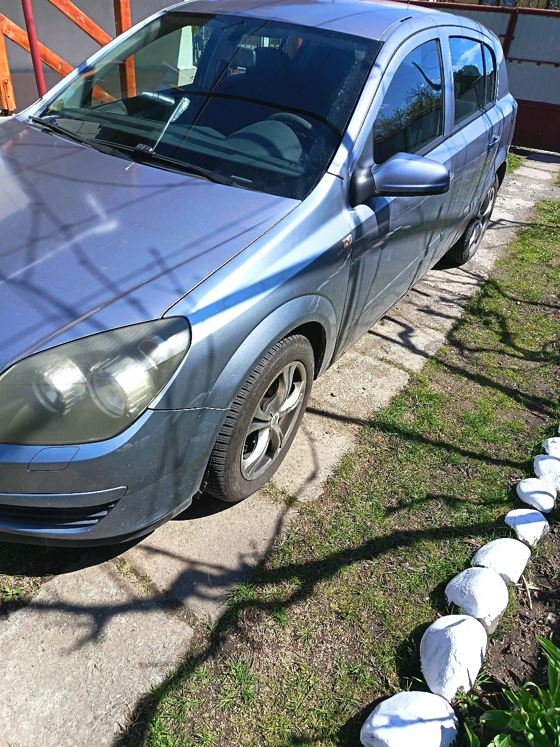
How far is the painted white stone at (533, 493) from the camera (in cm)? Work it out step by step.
Edge pixels: (517, 484), (554, 505)
Actual size ~ 16.4 cm
Size in the image = sqrt((554 - 517)**2 + (505 - 484)**2) = 43 px
Focal length ~ 520 px
Distance from the camera = focal length * actual size / size in the image = 520 * 16.4 / 43 = 198.3 cm
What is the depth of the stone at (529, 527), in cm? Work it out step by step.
Edge pixels: (510, 511), (537, 543)
Actual size ~ 15.0 cm
Size in the image = sqrt((537 - 510)**2 + (543 - 511)**2) = 42 px
Distance from the camera = focal length * actual size / size in the image = 520 * 15.0 / 42 = 185.7 cm
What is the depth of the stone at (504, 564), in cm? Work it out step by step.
Edge pixels: (478, 549), (522, 574)
Actual size ~ 16.7 cm
Size in the image = sqrt((522 - 478)**2 + (574 - 549)**2) = 51 px
Distance from the camera = focal length * actual size / size in the image = 520 * 16.7 / 51 = 170.3 cm
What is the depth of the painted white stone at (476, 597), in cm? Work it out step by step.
Edge pixels: (449, 581), (499, 620)
Actual size ~ 19.6 cm
Size in the image = sqrt((499 - 449)**2 + (620 - 581)**2) = 63 px
Distance from the camera = focal length * actual size / size in the image = 520 * 19.6 / 63 = 161.8 cm
